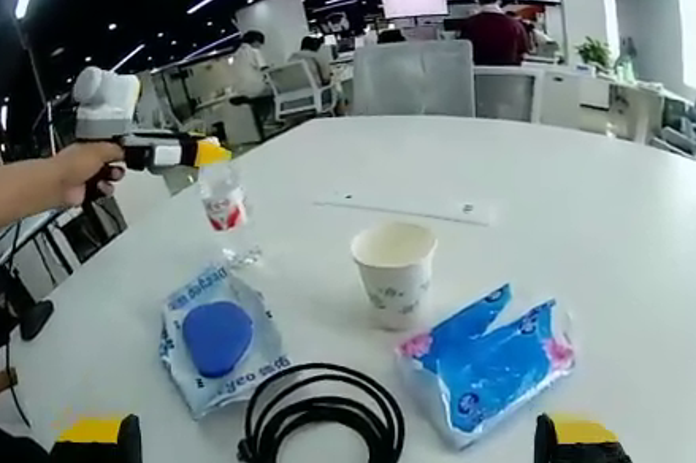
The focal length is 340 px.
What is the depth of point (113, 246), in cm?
66.3
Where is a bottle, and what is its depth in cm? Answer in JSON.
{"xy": [222, 189], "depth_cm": 39.5}
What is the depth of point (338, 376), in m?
0.257
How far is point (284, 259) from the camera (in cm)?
45.9
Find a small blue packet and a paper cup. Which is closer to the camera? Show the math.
Small blue packet: pixel (468, 376), depth ≈ 22.5 cm
Paper cup: pixel (393, 252), depth ≈ 29.4 cm
Compare the depths: 22.5 < 29.4
Answer: small blue packet
